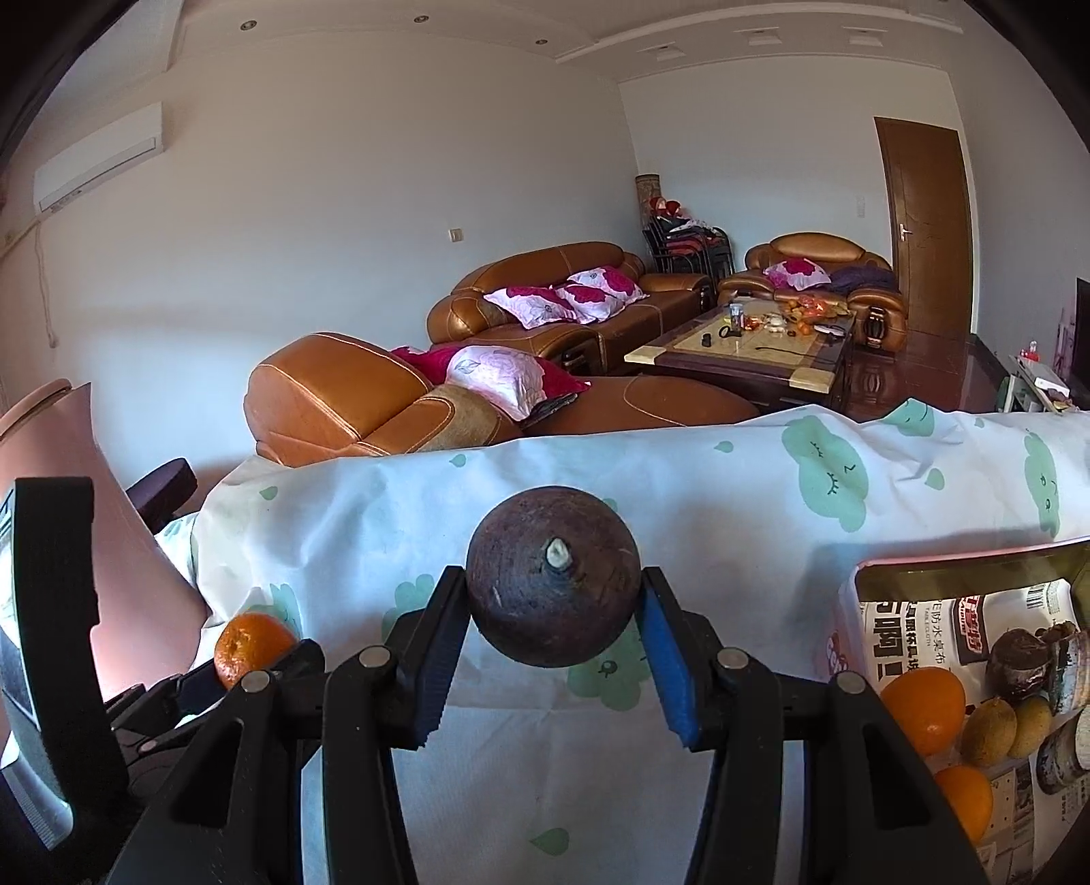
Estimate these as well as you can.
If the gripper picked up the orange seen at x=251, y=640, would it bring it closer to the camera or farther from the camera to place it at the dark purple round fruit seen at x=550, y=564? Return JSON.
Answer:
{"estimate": "closer"}
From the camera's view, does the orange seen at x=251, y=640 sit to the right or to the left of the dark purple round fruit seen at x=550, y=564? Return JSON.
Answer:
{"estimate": "left"}
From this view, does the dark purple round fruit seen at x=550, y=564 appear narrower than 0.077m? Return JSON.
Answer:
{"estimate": true}
